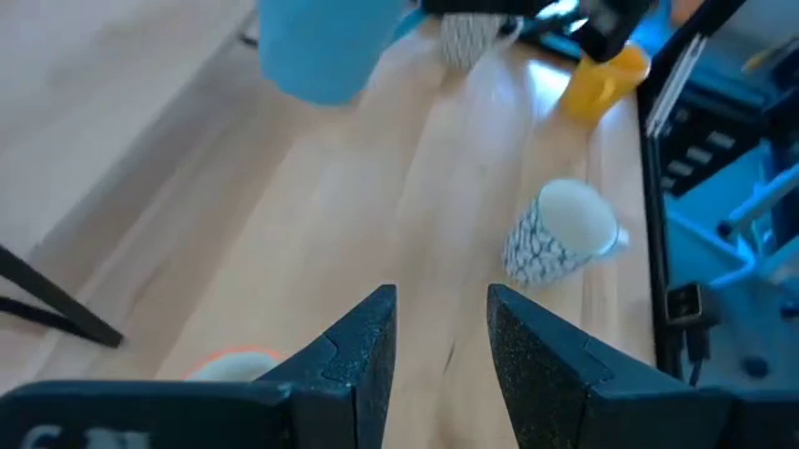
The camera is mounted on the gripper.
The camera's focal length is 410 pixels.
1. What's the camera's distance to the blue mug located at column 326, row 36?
Roughly 214 millimeters
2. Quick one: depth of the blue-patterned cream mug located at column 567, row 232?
Roughly 395 millimeters
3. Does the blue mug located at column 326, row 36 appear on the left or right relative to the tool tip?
Left
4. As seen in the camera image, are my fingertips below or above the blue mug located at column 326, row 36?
Below
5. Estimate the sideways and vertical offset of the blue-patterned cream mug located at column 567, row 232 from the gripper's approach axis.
Right 150 millimeters / down 83 millimeters
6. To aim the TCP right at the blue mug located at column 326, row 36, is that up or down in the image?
Up
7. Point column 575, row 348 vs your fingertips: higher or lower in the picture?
Lower
